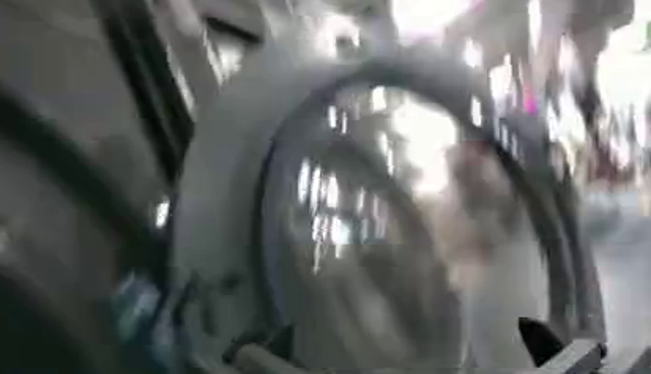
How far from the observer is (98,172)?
418 millimetres

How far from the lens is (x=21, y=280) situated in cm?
36.2

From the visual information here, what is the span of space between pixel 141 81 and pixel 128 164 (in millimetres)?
166

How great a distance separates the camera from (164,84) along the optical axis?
1.869ft

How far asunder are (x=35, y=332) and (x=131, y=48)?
325 mm

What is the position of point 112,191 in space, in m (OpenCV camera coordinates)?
(-0.161, 0.004, 0.421)

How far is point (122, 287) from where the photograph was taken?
1.312ft

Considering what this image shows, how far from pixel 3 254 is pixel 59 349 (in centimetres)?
7.2

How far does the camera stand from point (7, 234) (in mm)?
361

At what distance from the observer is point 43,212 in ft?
1.244

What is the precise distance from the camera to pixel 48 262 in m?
0.372

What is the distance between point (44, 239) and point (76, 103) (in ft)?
0.377

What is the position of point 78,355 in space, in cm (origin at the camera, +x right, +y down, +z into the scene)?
(-16.6, 11.5, 36.9)

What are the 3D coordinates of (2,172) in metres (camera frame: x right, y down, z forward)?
(-0.210, -0.009, 0.368)

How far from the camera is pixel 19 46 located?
409 millimetres

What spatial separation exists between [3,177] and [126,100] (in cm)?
14.1

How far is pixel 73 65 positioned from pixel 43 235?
150 millimetres

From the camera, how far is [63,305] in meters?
0.368
